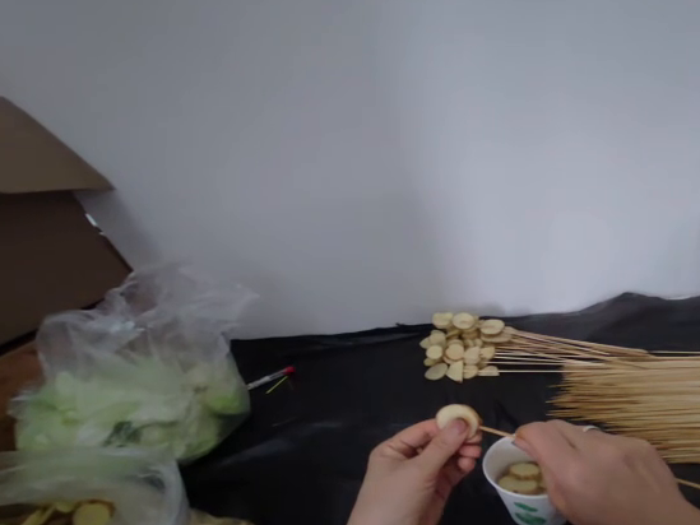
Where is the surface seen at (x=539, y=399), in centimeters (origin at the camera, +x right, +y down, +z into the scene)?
(21.8, 21.1, 40.4)

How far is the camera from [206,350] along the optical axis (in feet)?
1.629

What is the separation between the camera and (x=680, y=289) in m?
0.572

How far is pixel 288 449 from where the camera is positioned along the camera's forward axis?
0.453m

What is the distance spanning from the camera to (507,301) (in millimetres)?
653

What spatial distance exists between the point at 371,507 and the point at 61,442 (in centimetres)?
30.7

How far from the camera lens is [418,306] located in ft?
2.273

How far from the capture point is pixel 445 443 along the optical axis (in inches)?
9.69

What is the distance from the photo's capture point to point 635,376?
1.230ft

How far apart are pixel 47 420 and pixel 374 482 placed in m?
0.331

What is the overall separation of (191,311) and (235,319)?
44 millimetres

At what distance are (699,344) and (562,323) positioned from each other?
198mm

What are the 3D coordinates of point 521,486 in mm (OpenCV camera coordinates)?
(126, 227, 249)

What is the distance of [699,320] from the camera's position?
484 millimetres

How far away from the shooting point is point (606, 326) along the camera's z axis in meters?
0.527

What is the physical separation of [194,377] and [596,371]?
0.498 m

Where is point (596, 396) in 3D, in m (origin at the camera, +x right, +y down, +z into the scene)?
(0.271, 0.194, 0.368)

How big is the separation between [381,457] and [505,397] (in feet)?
0.755
